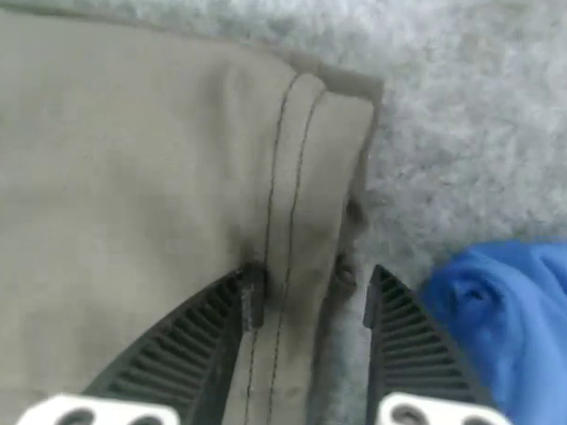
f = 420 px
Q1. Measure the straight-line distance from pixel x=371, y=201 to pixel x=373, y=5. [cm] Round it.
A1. 7

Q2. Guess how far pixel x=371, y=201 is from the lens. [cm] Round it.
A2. 16

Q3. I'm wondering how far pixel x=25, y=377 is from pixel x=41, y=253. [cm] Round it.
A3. 4

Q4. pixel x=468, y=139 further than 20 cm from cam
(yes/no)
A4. no

